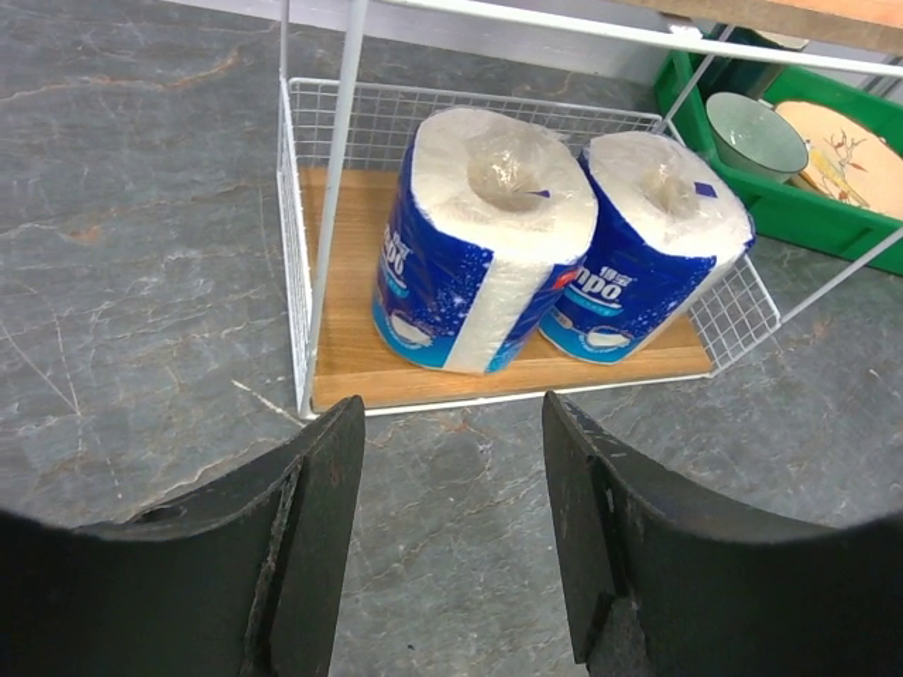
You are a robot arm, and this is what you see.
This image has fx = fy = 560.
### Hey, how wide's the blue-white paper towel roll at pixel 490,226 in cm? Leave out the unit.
9.6

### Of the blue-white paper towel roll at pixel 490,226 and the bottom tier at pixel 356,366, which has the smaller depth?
blue-white paper towel roll

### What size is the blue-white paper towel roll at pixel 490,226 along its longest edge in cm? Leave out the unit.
14.3

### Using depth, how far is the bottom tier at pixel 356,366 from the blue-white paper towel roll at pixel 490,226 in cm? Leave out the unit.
12.4

